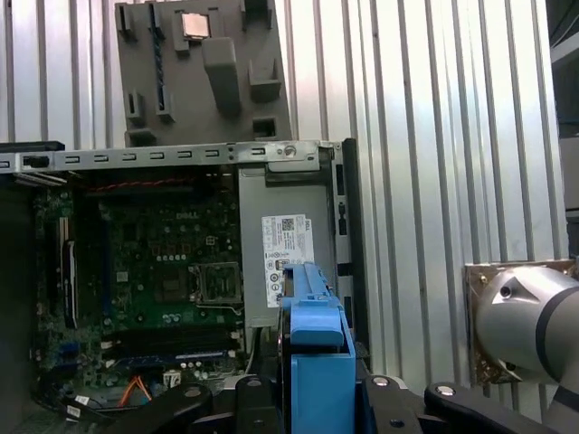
Input: So how far away from us is pixel [377, 106] in this picture? Answer in a sentence.
Output: In camera coordinates, pixel [377, 106] has a depth of 19.3 inches.
Input: So how far away from us is pixel [65, 33] in this picture? Answer in a sentence.
Output: In camera coordinates, pixel [65, 33] has a depth of 18.1 inches.
Input: So how far away from us is pixel [18, 26] in this picture? Answer in a sentence.
Output: In camera coordinates, pixel [18, 26] has a depth of 17.9 inches.
Input: So how far away from us is pixel [218, 174] in this picture? Answer in a sentence.
Output: In camera coordinates, pixel [218, 174] has a depth of 13.8 inches.
Input: So how far away from us is pixel [476, 98] in this picture? Answer in a sentence.
Output: In camera coordinates, pixel [476, 98] has a depth of 19.7 inches.
Input: So how far away from us is pixel [387, 36] in this picture? Answer in a sentence.
Output: In camera coordinates, pixel [387, 36] has a depth of 19.5 inches.
